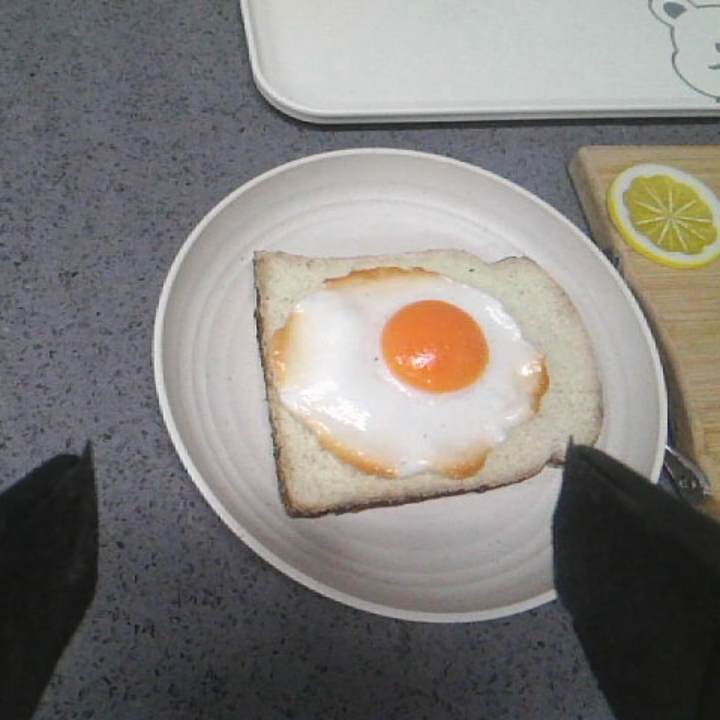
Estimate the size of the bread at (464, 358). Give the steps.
Physical span ≈ 13.5 cm
Edges: (267, 387), (590, 341)
Span in the image = √((590 − 267)² + (387 − 341)²) = 326 px
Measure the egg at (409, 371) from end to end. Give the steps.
Physical span ≈ 8.9 cm
Edges: (323, 287), (489, 449)
Span in the image = √((489 − 323)² + (449 − 287)²) = 232 px
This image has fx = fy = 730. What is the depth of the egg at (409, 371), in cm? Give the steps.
Distance = focal length × physical span ÷ span in the image = 730 × 8.9 ÷ 232 = 28.0 cm
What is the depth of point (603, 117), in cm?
40.4
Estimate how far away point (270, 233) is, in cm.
32.1
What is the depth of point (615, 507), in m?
0.089
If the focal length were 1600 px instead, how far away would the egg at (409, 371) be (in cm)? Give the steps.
Distance = focal length × physical span ÷ span in the image = 1600 × 8.9 ÷ 232 = 61.4 cm
